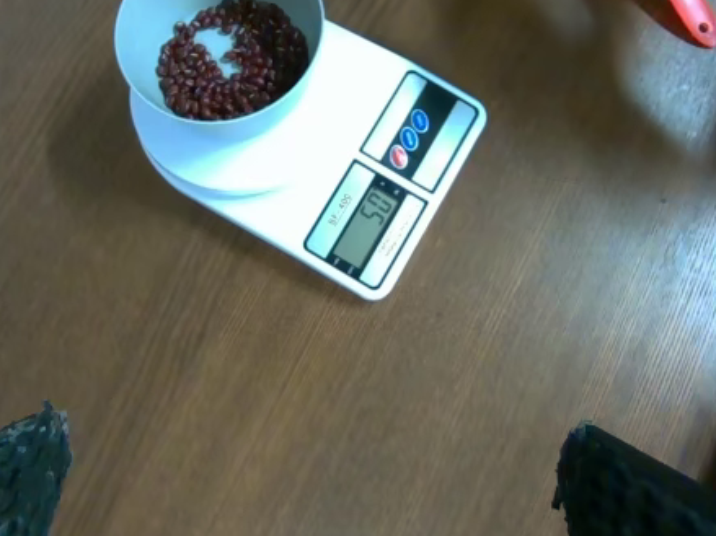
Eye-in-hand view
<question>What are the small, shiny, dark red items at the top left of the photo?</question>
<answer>Beans</answer>
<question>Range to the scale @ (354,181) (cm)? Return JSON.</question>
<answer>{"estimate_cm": 34.2}</answer>
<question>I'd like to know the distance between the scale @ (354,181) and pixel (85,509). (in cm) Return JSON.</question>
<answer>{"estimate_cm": 27.0}</answer>
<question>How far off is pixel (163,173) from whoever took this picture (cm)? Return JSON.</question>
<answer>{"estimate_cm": 34.1}</answer>
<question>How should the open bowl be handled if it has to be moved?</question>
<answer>Keep it level and lift it gently so that nothing inside spills out.</answer>
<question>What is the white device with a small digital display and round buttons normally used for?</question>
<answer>It is used for weighing things, such as cooking ingredients.</answer>
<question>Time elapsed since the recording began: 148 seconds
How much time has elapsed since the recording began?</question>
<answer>148 seconds</answer>
